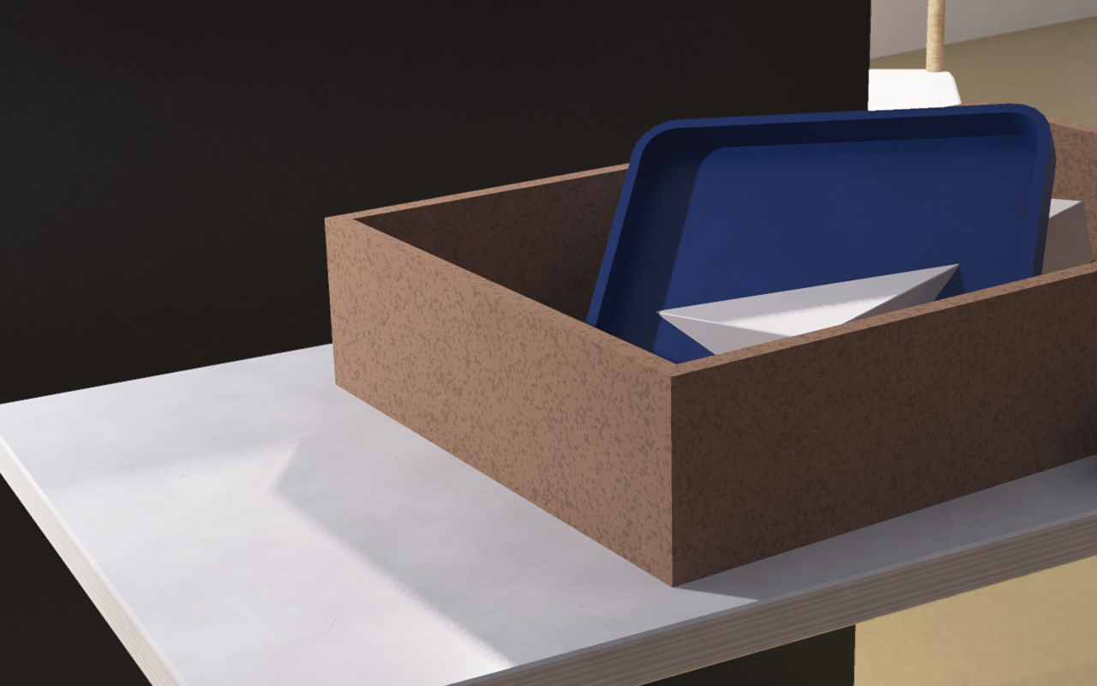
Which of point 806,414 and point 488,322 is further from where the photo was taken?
point 488,322

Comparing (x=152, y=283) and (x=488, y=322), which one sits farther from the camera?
(x=152, y=283)

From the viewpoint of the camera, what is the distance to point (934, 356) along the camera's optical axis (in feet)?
3.715

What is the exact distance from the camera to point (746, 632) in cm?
105.1

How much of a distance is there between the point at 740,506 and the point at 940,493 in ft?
0.492

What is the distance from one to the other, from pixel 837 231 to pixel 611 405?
32.4cm

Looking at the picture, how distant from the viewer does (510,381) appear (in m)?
1.177

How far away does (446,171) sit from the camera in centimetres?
177.0

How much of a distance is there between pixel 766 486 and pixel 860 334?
3.88 inches

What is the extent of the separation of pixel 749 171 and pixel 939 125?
13.7 centimetres

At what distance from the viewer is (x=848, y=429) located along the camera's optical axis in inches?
43.72

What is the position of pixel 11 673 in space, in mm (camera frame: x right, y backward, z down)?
(-459, -1706, 283)

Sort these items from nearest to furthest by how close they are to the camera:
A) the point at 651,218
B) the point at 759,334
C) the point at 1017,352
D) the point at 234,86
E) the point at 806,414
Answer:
the point at 806,414 → the point at 1017,352 → the point at 759,334 → the point at 651,218 → the point at 234,86

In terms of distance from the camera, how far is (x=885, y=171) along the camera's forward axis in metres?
1.362

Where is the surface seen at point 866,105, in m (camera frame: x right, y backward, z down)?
(0.314, -1.966, -0.235)

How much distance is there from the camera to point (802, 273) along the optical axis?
1335 mm

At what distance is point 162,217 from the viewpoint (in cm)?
165.8

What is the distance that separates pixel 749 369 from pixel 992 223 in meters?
0.321

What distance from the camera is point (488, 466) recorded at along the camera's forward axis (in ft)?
4.004

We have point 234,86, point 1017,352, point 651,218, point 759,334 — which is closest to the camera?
point 1017,352

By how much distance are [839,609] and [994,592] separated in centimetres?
149.2

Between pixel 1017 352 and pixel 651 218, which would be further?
pixel 651 218

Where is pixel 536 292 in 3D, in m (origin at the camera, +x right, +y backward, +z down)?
(-0.008, -1.447, -0.036)
